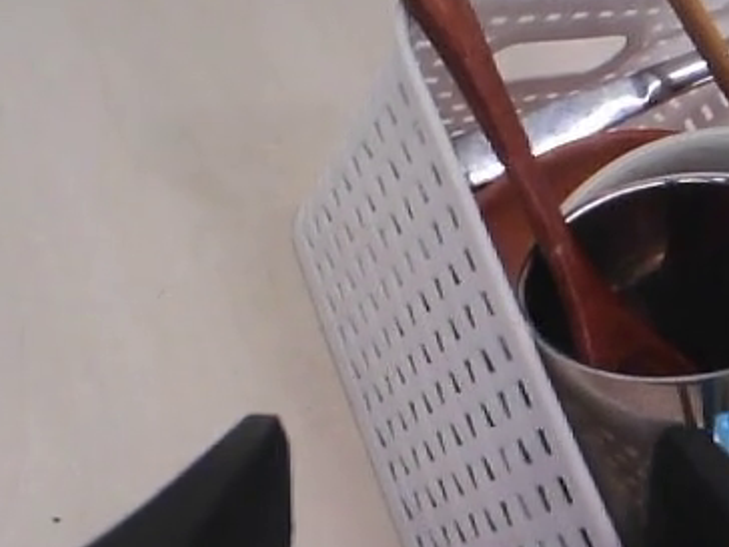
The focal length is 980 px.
distance camera the surface at (667, 191)
Give it in cm. Reply in plain English.
Answer:
21.8 centimeters from the camera.
distance from camera to the surface at (689, 111)? Give it in cm. Reply in plain English.
Answer:
Somewhere near 30.1 centimeters.
Tell me if the surface at (279, 353) is farther away than the surface at (403, 163). Answer yes or no.
Answer:
Yes
